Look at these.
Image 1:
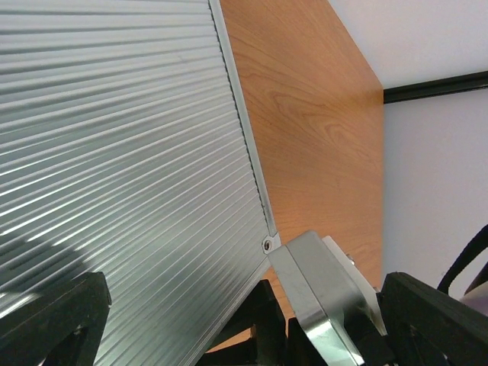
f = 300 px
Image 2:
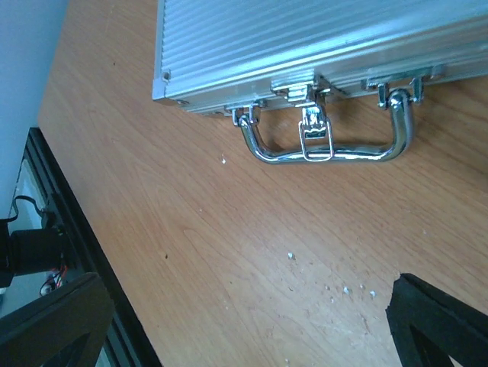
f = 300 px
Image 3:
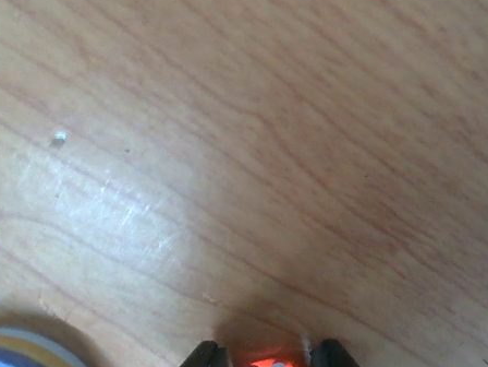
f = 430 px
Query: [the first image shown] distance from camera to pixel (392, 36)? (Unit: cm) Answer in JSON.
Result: {"result_cm": 53.4}
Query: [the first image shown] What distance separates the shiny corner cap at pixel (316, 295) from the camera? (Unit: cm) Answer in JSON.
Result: {"result_cm": 10.5}
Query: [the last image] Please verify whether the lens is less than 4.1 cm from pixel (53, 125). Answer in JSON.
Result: {"result": false}
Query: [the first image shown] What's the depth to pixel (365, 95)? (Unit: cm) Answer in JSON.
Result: {"result_cm": 61.8}
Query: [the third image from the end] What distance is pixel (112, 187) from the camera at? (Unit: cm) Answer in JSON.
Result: {"result_cm": 10.4}
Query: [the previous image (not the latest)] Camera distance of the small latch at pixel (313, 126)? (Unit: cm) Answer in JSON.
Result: {"result_cm": 17.2}
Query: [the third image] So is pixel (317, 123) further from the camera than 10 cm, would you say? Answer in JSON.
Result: {"result": false}
